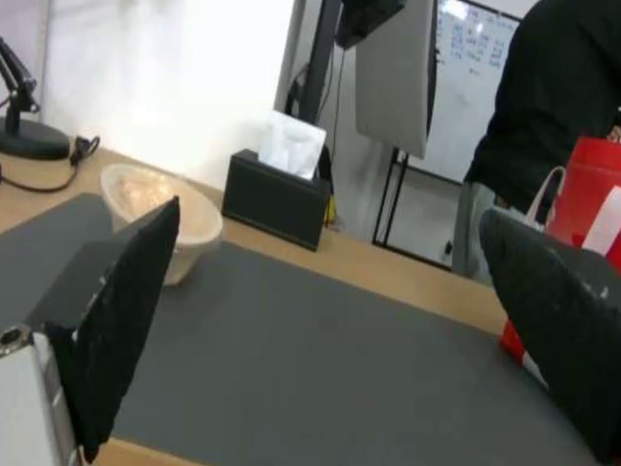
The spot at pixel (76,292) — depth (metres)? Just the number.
0.08

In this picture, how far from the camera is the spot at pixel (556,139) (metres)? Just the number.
1.26

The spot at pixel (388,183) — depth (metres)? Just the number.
3.00

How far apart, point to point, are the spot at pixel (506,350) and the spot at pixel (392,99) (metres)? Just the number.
1.50

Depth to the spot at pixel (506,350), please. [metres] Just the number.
0.65

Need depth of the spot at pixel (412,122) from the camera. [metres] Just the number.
1.94

